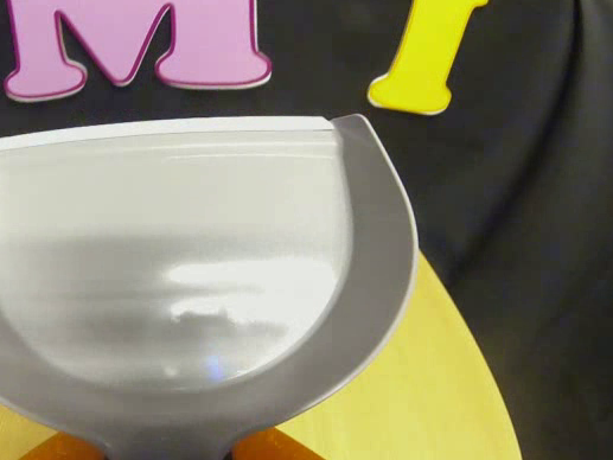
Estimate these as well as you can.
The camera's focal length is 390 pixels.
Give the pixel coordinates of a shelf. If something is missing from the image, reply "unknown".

unknown

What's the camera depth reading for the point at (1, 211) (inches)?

5.6 in

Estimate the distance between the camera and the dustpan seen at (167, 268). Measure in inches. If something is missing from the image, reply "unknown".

6.4 in

